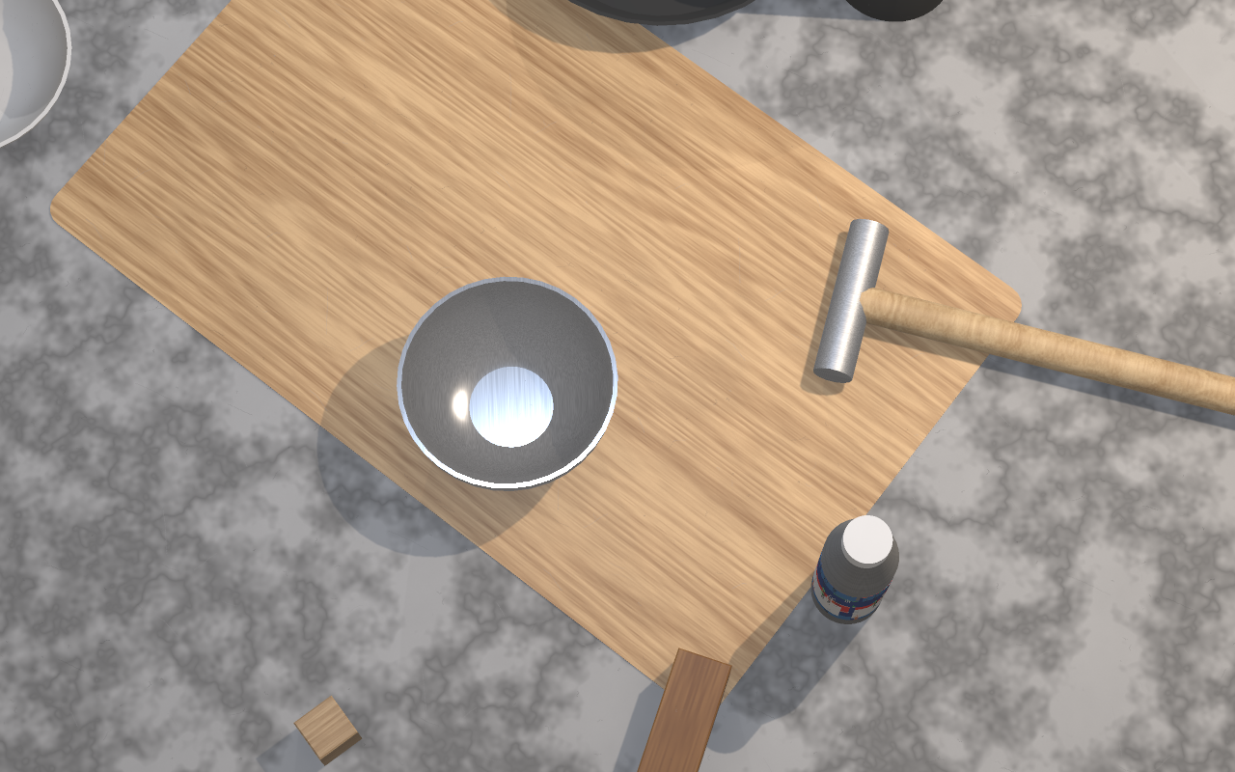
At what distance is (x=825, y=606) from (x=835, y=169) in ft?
1.037

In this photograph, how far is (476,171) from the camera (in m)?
1.691

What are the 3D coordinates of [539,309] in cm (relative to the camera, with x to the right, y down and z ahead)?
(-5.2, -5.1, 162.5)

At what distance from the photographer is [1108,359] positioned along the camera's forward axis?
162.4cm

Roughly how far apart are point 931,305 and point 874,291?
39 millimetres

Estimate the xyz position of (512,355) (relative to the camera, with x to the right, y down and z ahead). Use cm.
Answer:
(-7.1, -2.1, 164.6)

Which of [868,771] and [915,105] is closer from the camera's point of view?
[868,771]

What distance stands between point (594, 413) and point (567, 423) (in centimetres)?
2.6

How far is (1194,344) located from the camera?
165.4cm

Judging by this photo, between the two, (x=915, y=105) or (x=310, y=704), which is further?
(x=915, y=105)

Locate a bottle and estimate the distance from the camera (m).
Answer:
[855,569], 1.483 m

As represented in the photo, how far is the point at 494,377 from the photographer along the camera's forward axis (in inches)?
64.69

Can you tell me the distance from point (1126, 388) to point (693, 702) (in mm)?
368

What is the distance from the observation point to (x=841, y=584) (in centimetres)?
150.1

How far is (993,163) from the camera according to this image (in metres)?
1.692

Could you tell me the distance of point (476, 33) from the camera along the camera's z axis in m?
1.721

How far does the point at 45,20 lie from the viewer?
5.577ft

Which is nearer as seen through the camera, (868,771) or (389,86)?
(868,771)

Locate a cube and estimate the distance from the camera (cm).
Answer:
[327, 730], 155.0 cm
